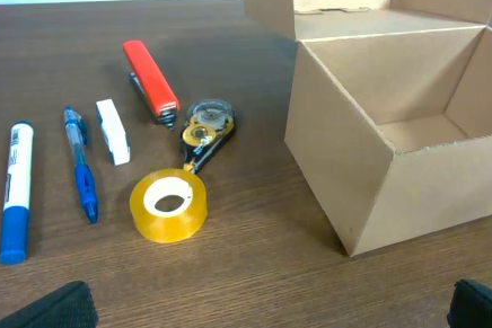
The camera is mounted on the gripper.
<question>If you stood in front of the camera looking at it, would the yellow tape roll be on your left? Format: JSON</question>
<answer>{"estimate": "no"}</answer>
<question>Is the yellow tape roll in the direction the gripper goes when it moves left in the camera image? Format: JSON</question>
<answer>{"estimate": "yes"}</answer>
